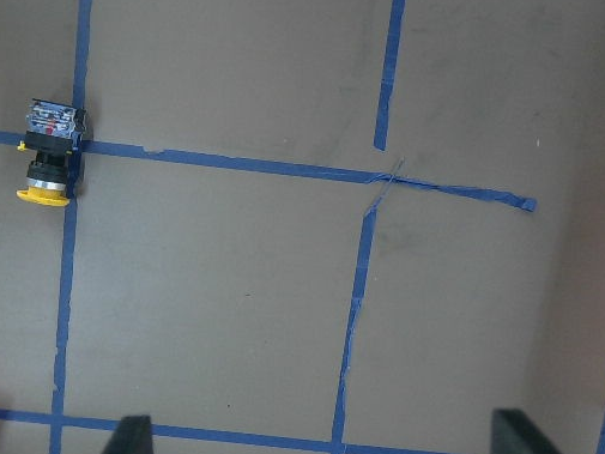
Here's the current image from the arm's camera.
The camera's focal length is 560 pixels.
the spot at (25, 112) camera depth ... 43cm
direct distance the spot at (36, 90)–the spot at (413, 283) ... 34cm
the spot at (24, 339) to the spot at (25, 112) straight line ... 19cm
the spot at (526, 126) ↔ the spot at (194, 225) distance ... 28cm
